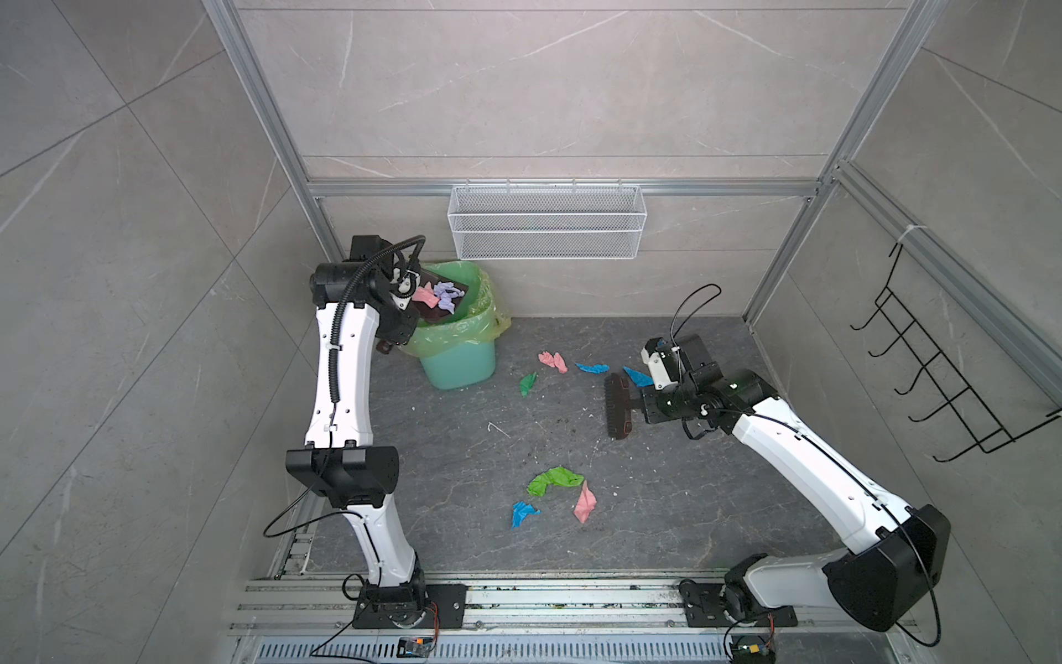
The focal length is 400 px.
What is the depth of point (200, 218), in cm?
67.2
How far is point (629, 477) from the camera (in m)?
0.92
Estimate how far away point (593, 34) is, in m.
0.72
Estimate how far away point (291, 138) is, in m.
0.86
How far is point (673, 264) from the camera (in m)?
1.11
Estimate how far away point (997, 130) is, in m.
0.60
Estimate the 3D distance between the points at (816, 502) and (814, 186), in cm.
79.9
